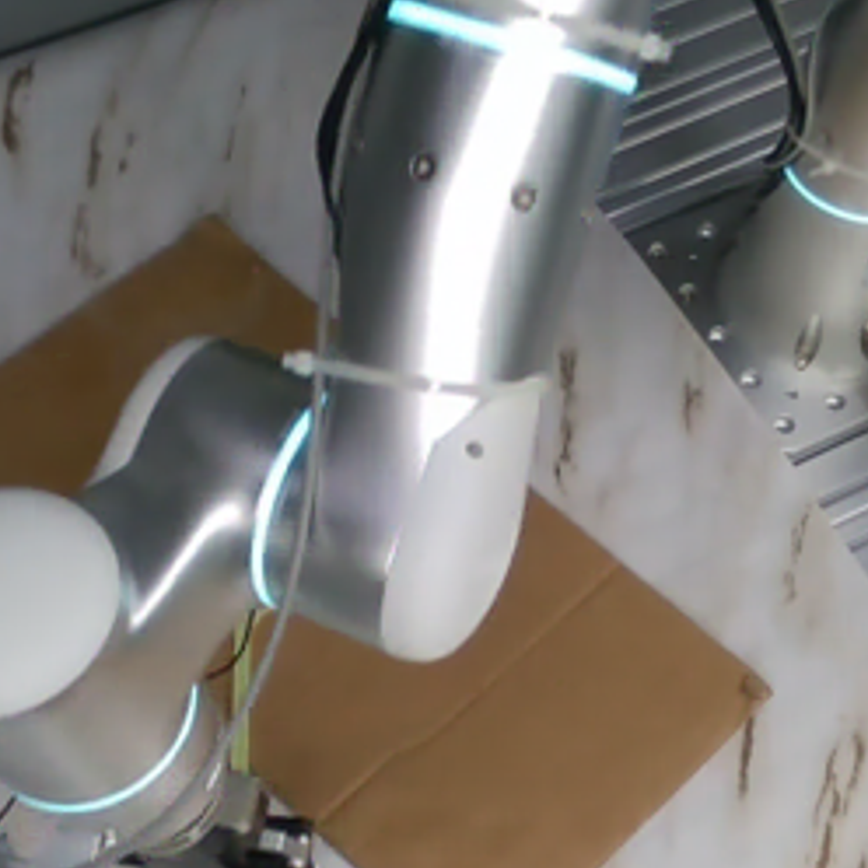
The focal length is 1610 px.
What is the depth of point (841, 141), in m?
1.030
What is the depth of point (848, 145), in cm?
102.9
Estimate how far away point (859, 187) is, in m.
1.053
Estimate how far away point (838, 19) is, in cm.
99.5
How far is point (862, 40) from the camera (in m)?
0.973
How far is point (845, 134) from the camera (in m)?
1.025
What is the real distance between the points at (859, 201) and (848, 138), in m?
0.052
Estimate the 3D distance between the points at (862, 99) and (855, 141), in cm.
3.2
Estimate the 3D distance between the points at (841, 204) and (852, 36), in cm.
12.3
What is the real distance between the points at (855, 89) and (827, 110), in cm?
2.9
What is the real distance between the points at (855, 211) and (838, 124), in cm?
7.0
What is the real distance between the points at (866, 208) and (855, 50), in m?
0.118
